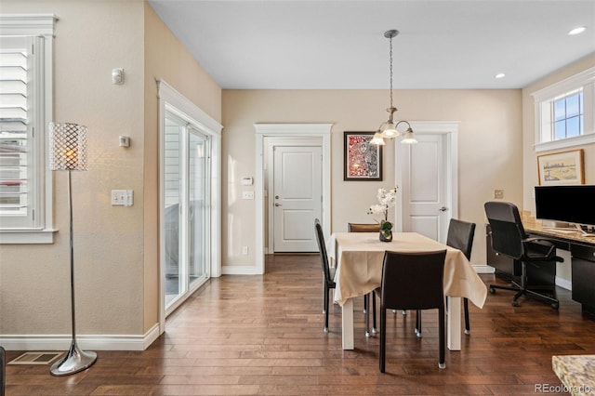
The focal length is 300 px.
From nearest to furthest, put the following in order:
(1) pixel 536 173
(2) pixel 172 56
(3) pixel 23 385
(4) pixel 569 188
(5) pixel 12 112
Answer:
(3) pixel 23 385 < (5) pixel 12 112 < (2) pixel 172 56 < (4) pixel 569 188 < (1) pixel 536 173

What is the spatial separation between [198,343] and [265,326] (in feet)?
1.93

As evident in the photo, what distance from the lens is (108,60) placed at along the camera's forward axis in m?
2.34

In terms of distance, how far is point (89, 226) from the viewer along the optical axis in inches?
92.6

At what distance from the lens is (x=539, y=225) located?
13.0 ft

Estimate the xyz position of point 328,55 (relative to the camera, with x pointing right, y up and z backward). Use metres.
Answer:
(0.34, 1.58, -3.33)

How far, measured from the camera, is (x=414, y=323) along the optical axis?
2818 millimetres

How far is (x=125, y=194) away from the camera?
2.34m

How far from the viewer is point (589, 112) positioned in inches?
135

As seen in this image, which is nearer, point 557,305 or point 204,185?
point 557,305

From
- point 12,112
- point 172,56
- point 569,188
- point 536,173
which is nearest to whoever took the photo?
point 12,112

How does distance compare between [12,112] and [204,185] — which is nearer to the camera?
[12,112]

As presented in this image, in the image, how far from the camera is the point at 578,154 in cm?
354

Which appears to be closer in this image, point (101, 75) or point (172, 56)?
point (101, 75)

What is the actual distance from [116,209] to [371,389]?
2.21 m

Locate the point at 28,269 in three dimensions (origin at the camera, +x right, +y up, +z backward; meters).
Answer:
(-2.08, -0.55, -2.33)

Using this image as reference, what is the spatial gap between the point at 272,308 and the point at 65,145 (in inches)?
90.7

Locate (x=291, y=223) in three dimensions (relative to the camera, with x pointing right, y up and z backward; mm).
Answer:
(-120, -507, -5977)

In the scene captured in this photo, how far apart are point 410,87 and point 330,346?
3669 millimetres

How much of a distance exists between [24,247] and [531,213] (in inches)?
227

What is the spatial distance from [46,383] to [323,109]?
4090 mm

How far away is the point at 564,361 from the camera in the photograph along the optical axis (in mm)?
663

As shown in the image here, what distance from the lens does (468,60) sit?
348 centimetres
